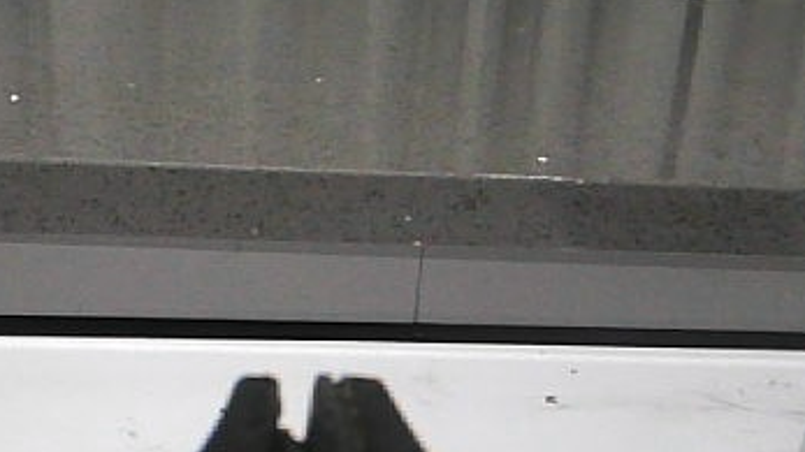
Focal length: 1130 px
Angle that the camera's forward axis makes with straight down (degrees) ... 70 deg
